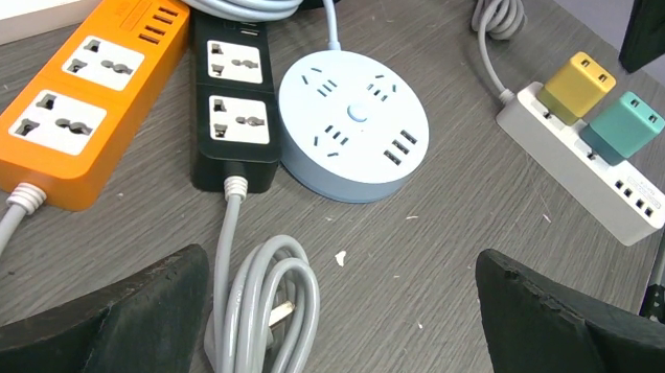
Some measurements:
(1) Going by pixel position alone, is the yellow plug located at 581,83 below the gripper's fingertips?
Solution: No.
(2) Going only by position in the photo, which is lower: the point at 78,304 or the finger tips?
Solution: The point at 78,304.
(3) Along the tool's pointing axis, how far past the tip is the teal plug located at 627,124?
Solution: 191 mm.
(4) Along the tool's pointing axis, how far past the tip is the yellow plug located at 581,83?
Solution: 220 mm.
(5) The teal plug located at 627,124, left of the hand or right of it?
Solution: Right.
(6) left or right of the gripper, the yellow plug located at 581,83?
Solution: Right.
